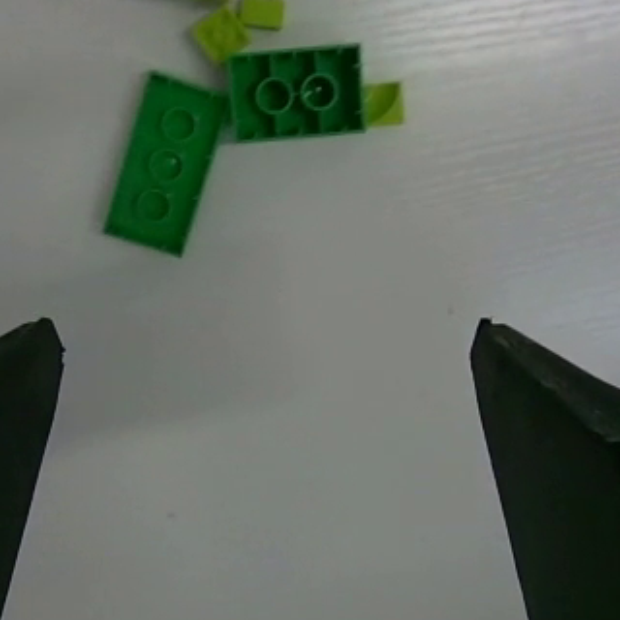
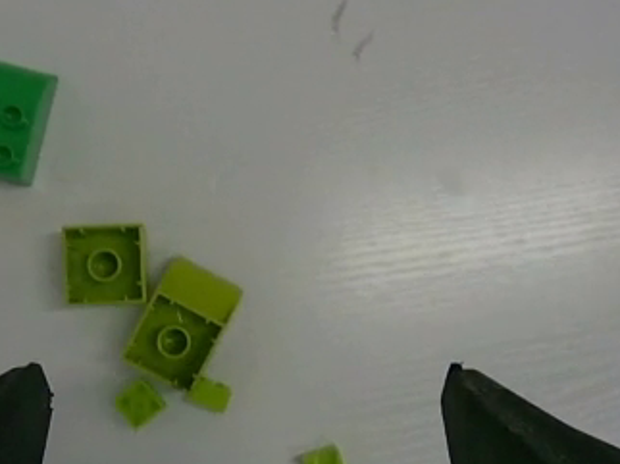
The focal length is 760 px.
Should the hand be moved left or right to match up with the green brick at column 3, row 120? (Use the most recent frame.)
Left.

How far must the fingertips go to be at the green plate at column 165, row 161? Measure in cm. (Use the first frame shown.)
Roughly 15.0 cm.

